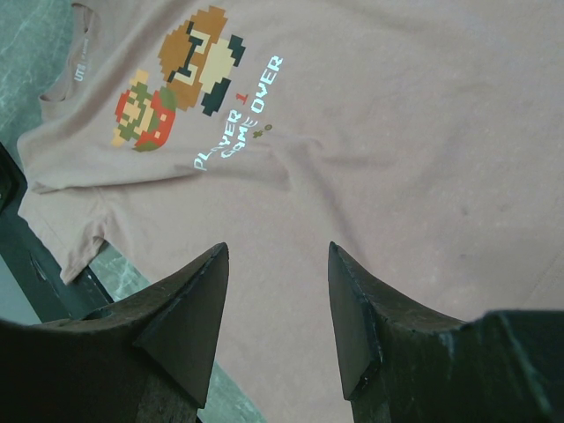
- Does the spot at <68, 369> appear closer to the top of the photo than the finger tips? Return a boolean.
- false
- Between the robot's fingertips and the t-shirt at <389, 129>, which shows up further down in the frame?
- the robot's fingertips
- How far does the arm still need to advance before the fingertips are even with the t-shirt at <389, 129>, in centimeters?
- 14 cm
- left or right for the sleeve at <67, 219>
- left
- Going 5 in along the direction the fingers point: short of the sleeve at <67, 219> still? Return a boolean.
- true
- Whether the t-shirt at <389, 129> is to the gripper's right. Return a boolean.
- true
